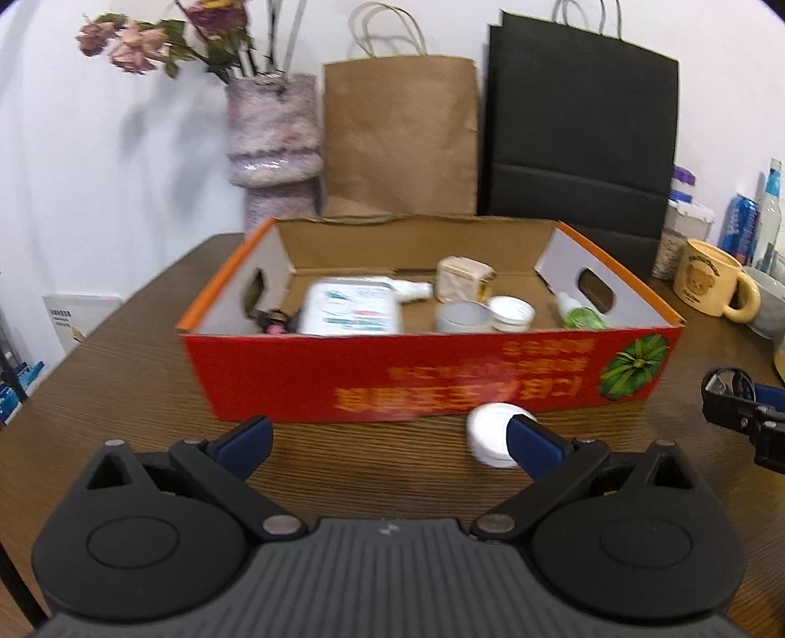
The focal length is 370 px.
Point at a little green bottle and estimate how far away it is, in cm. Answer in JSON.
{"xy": [576, 314], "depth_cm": 28.8}
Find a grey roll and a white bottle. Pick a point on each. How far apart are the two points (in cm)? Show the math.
Grey roll: at (461, 317), depth ≈ 28.6 cm
White bottle: at (351, 312), depth ≈ 22.8 cm
Gap across the image ≈ 8.1 cm
Depth gap = 28.6 - 22.8 = 5.8 cm
Straight-line distance = √(gap across the image² + depth gap²) = √(8.1² + 5.8²) = 10.0 cm
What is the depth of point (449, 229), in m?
0.385
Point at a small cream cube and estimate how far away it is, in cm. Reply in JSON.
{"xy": [464, 280], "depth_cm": 32.3}
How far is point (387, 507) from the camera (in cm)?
17.4
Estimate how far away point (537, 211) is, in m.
0.405
